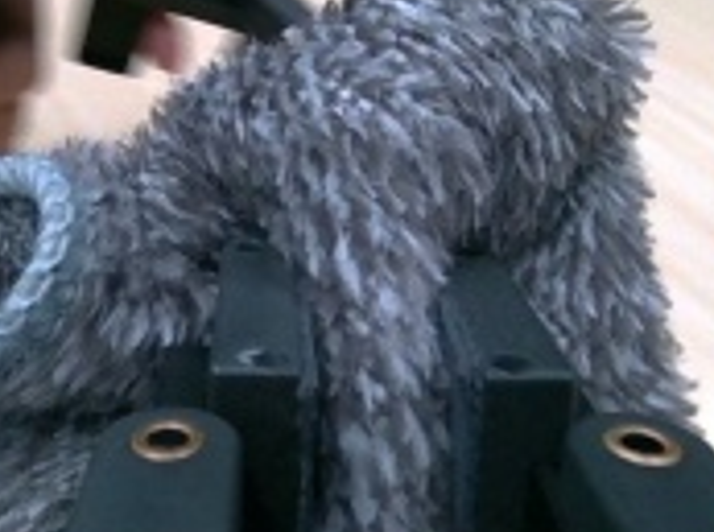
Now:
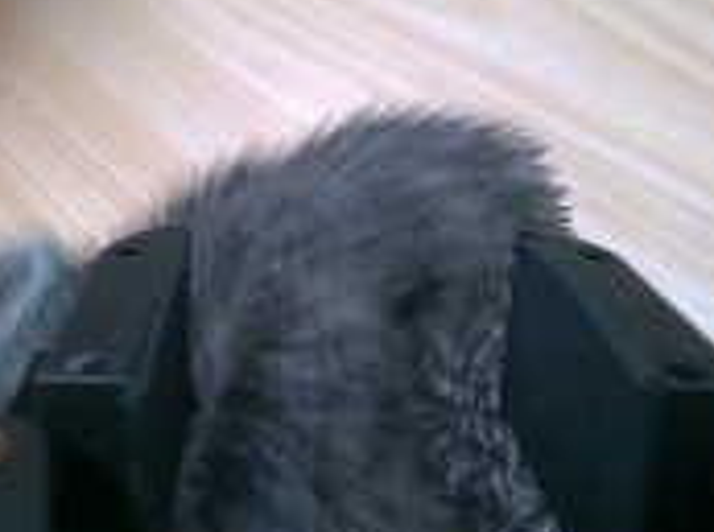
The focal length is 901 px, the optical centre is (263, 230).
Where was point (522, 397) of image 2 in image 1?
on the gripper
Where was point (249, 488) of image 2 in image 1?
moved
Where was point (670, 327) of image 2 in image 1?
on the gripper
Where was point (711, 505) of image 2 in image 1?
on the gripper
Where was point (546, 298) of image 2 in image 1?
on the gripper
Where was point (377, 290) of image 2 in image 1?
moved
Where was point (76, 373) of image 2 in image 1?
on the gripper
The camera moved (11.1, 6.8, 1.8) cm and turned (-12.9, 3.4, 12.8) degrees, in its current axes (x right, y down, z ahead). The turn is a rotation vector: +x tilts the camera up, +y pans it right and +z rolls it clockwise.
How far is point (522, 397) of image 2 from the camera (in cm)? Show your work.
Match in image 1: it moves with the camera, so can't triangulate
Estimated depth ≈ 8.9 cm
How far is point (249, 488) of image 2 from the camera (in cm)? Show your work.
Match in image 1: it moved, so can't triangulate
Estimated depth ≈ 8.6 cm
